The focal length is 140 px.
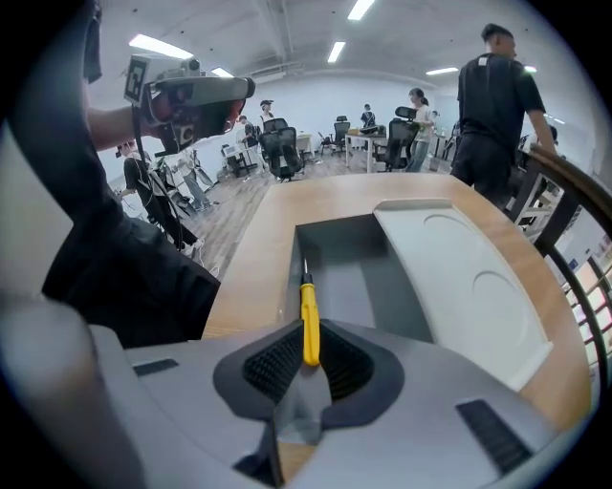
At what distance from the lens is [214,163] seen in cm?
361.0

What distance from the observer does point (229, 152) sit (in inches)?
139.56

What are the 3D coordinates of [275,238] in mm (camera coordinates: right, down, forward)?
(-68, -21, 301)

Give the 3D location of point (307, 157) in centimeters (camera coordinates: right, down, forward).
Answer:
(-1.5, -274.5, 393.7)

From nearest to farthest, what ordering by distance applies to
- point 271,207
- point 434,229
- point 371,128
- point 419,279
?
point 419,279, point 434,229, point 271,207, point 371,128

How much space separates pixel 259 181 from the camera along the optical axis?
309.3 cm

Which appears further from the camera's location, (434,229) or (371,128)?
(371,128)

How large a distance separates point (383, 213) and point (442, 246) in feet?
0.282

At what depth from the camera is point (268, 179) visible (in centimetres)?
313.9

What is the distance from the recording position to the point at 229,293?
0.217 m

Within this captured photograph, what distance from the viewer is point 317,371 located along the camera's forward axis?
12.8cm

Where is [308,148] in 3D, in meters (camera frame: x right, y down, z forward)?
(0.014, -2.984, 3.829)

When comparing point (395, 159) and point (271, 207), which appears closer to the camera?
point (271, 207)

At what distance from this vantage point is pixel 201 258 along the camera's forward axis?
4.948ft

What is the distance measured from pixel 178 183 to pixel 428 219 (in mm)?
4094

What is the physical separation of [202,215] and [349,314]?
10.411 feet

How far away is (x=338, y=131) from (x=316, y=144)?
2.693 feet

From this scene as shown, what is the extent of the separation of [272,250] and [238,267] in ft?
0.235

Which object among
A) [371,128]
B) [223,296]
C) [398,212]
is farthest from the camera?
[371,128]

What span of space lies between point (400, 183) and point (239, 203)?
101.56 inches

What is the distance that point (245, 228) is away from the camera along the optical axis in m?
1.792

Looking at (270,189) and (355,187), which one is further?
(270,189)

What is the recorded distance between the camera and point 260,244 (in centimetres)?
29.5
